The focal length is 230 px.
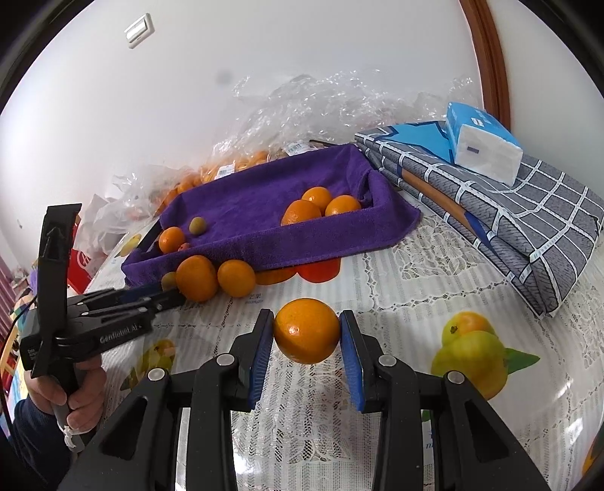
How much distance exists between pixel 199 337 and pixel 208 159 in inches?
18.07

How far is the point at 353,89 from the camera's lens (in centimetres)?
38.6

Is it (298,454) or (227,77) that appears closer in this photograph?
(298,454)

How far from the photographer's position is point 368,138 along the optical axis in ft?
0.920

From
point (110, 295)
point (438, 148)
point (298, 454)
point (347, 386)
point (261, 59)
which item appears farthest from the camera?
point (261, 59)

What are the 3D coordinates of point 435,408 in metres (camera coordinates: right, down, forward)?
(0.047, 0.055, 0.061)

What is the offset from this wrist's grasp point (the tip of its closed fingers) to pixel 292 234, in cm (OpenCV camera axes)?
(-1.2, -5.5, 6.4)

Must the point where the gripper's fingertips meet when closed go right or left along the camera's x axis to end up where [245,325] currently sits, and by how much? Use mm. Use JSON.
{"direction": "left", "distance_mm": 50}

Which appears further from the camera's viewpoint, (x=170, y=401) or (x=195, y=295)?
(x=195, y=295)

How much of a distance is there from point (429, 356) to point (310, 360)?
0.074 m

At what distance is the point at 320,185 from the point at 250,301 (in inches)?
7.35

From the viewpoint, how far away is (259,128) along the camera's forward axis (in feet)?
1.438

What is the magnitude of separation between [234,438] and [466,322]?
0.165 meters

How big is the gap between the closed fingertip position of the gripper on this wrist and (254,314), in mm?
69

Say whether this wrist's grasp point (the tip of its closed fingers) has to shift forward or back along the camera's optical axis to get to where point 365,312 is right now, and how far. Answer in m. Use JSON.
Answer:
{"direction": "forward", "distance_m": 0.027}

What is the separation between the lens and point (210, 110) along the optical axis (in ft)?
1.446

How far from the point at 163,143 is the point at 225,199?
34.8 cm

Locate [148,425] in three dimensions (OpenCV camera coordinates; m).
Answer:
(-0.045, 0.048, 0.042)

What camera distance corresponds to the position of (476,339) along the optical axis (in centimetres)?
11.2

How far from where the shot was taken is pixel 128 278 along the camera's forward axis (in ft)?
0.810

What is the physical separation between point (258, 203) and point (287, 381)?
0.254 m

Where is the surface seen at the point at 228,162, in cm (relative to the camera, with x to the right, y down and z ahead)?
(-16.7, -20.3, 44.9)

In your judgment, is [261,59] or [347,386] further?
[261,59]

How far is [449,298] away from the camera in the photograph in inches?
5.57

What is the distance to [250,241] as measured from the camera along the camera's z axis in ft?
0.654

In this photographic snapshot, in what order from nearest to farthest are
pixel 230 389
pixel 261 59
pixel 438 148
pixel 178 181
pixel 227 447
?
pixel 227 447 < pixel 230 389 < pixel 438 148 < pixel 261 59 < pixel 178 181

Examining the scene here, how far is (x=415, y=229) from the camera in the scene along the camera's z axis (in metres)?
0.203
